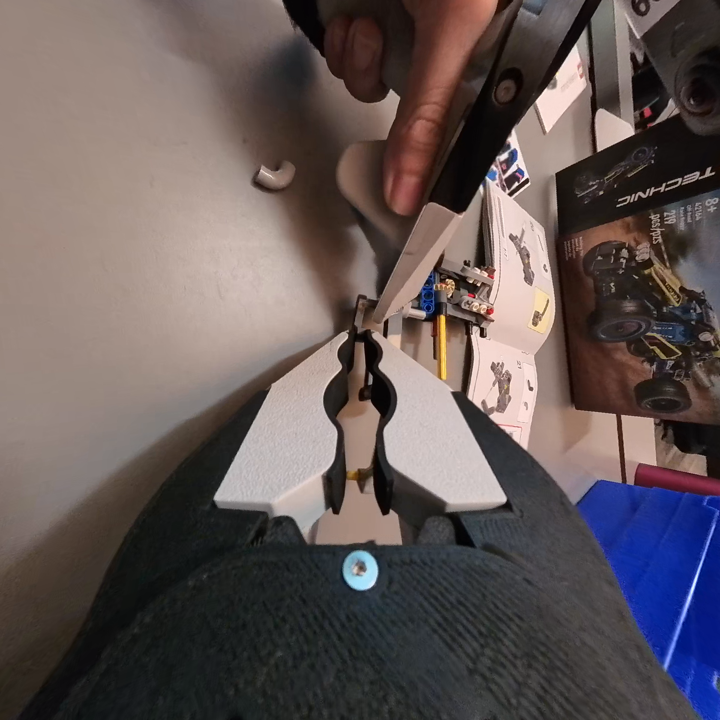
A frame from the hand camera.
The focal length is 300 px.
| nearest to cam (the spot at pixel (312, 342)|the booklet at (510, 280)) | the spot at pixel (312, 342) |
| distance from camera to the spot at pixel (500, 140) | 0.10m |
| camera depth of the chassis at (463, 300) | 0.20m |
| the blue bin at (662, 584) distance from lens | 0.23m |
| range the chassis at (463, 300) to the spot at pixel (230, 697) | 0.20m |
